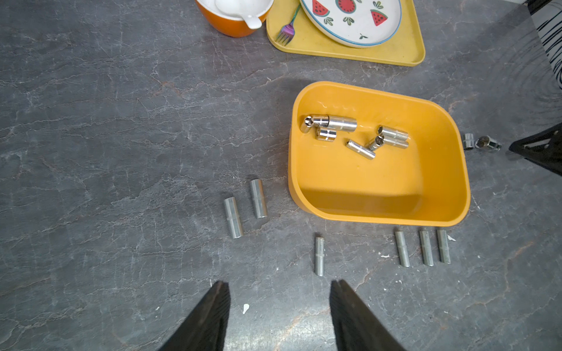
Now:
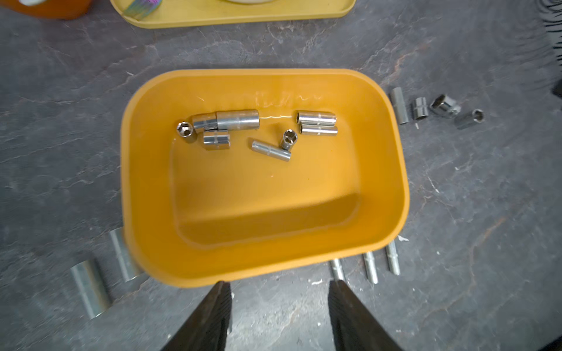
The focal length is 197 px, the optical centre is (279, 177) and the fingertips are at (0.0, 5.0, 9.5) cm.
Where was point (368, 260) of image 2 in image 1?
[426, 247]
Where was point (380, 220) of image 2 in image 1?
[443, 212]
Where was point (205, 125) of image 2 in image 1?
[320, 122]
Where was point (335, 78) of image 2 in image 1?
[416, 106]
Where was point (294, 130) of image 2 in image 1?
[380, 137]
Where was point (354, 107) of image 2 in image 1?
[423, 130]
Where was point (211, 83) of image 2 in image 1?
[338, 93]
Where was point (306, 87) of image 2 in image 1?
[392, 108]
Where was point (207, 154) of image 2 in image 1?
[316, 142]
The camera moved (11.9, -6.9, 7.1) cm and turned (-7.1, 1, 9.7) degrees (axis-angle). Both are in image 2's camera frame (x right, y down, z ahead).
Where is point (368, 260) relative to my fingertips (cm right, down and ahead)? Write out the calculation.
In image 1: (426, 247)
Lens distortion: small
Without the rotation = (426, 247) rotated by (7.1, -1, -9.7) degrees = (424, 196)
Shift in y = 196 - 260 = -64 px
Pixels from centre = 196 - 177 = 19 px
Depth = (focal length * move down - pixels from centre * move ahead) / shift = (197 * (-6.9) - 19 * 7.1) / (-64) = (-1359.3 - 134.9) / (-64) = -1494.2 / (-64) = 23.3 cm
Right of the camera: about 10.7 cm
Down from the camera: about 9.3 cm
Offset = (right, down, depth) - fingertips = (10.7, 9.3, 23.3) - (0.0, 5.0, 9.5) = (10.7, 4.3, 13.8) cm
Is that point where the fingertips would close? no
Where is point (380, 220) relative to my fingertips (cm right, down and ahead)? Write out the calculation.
In image 1: (443, 212)
Lens distortion: small
Without the rotation = (443, 212) rotated by (7.1, -1, -9.7) degrees = (438, 160)
Shift in y = 160 - 220 = -60 px
Pixels from centre = 160 - 177 = -17 px
Depth = (focal length * move down - pixels from centre * move ahead) / shift = (197 * (-6.9) - (-17) * 7.1) / (-60) = (-1359.3 - (-120.7)) / (-60) = -1238.6 / (-60) = 20.6 cm
Right of the camera: about 10.6 cm
Down from the camera: about 4.2 cm
Offset = (right, down, depth) - fingertips = (10.6, 4.2, 20.6) - (0.0, 5.0, 9.5) = (10.6, -0.8, 11.1) cm
Is that point where the fingertips would close? no
